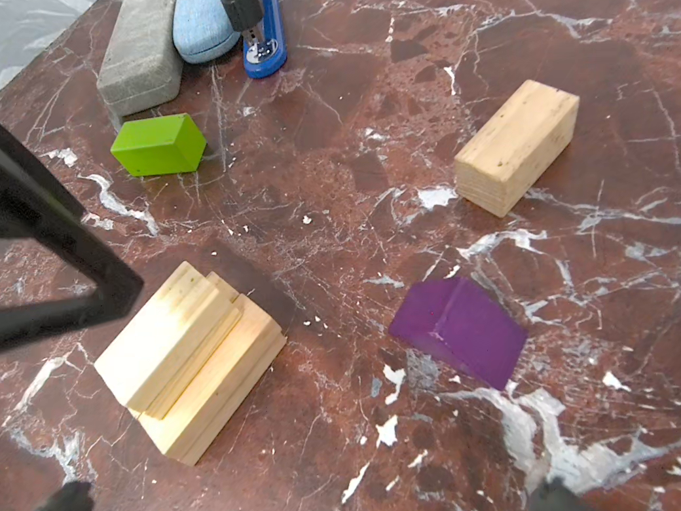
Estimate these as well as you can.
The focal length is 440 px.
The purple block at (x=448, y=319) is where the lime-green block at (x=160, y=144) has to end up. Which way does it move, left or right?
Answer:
Right
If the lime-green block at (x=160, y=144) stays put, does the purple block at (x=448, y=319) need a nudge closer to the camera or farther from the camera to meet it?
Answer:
Farther
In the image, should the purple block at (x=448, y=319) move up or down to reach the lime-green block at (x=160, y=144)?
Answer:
Up
